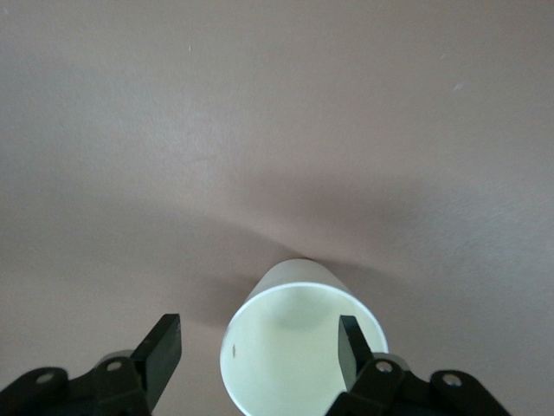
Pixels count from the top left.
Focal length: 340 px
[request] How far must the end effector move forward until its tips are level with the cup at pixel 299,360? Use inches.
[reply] The cup at pixel 299,360 is 1.6 in ahead.
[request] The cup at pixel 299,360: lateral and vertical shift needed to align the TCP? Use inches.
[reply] Adjust 0.9 in to the right and 1.3 in down.
